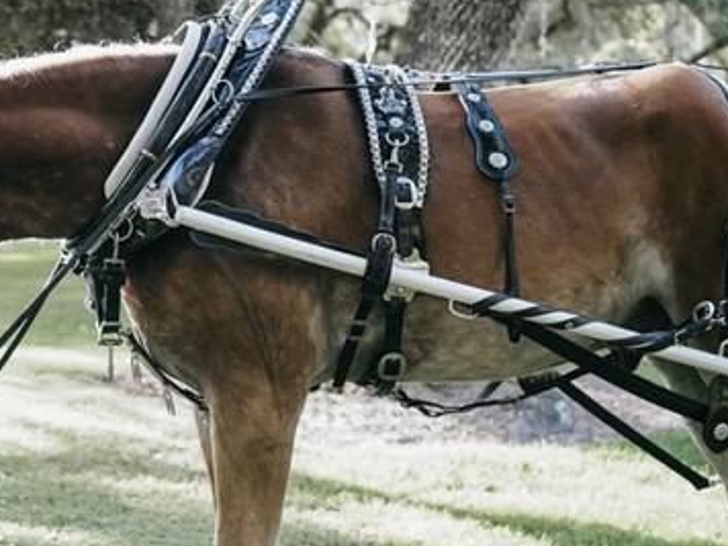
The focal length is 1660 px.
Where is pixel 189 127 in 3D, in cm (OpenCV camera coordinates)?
(-45, -37, 427)

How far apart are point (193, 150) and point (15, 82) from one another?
0.56m

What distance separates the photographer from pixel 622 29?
65.2 feet

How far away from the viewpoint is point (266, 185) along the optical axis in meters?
4.47

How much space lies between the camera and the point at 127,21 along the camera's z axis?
9862 millimetres

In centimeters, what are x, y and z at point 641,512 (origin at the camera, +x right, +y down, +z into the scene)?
(132, 115, 816)

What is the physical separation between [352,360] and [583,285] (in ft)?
2.39

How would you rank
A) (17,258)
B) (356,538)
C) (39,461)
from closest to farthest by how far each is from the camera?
(356,538), (39,461), (17,258)

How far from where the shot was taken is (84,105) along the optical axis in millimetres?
4464

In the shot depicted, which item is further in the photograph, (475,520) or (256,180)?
(475,520)

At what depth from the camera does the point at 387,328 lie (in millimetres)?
4630

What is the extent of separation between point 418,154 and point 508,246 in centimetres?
37

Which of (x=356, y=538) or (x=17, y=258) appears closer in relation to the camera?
(x=356, y=538)

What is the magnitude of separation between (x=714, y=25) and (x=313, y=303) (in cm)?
1541

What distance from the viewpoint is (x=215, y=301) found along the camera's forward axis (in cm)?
439

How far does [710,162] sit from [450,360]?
0.96m

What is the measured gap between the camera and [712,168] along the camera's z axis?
495 cm

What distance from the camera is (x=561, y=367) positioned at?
509 centimetres

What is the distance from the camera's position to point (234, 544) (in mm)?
4426

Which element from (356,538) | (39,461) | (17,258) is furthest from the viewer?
(17,258)

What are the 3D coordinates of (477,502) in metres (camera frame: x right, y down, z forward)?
(0.56, 1.15, 8.42)

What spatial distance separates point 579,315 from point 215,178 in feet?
3.48

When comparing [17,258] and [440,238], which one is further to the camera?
[17,258]
